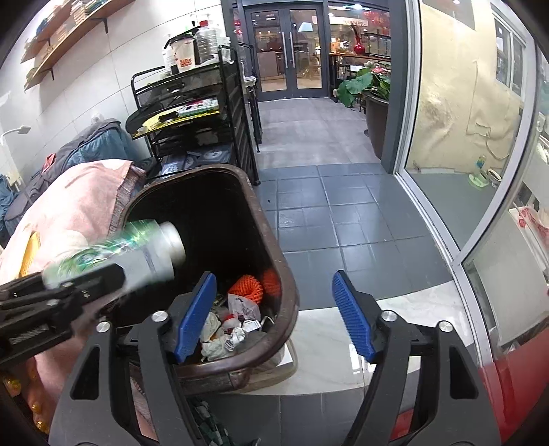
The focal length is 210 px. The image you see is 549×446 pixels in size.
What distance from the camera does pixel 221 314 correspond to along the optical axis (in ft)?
1.36

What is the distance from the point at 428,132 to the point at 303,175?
0.96 m

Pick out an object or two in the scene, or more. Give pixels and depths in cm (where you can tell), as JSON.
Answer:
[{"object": "bin", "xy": [284, 274], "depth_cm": 18.3}, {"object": "potted plant", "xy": [371, 102], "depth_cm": 142.5}, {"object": "carton", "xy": [137, 254]}, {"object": "glass partition", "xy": [463, 137]}]

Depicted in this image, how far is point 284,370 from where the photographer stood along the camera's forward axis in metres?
0.44

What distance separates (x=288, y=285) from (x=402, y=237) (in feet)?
3.36

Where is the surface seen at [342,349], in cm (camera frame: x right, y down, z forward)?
(24.0, 45.6, 63.2)

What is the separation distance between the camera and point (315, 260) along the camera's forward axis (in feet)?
3.11

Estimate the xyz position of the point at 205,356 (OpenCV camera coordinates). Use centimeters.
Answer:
(-14.5, 27.8, 35.7)

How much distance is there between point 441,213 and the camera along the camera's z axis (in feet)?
3.08

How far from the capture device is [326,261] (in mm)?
937

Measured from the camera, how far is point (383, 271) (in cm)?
84.9

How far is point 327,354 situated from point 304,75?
4.30m

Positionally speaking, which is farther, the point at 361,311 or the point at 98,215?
the point at 98,215

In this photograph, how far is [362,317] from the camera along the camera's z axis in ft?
0.24

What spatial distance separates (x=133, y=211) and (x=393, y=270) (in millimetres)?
982

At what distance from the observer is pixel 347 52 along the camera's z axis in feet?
9.10

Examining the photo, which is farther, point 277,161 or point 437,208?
point 277,161
